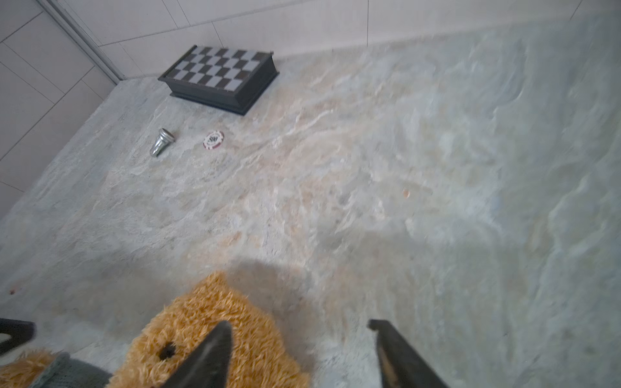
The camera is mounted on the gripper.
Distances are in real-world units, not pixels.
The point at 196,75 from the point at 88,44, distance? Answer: 419 millimeters
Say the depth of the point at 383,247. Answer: 241 millimeters
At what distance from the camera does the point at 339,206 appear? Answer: 278 millimeters
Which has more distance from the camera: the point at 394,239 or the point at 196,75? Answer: The point at 196,75
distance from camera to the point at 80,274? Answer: 331 millimeters
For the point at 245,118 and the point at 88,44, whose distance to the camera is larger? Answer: The point at 88,44
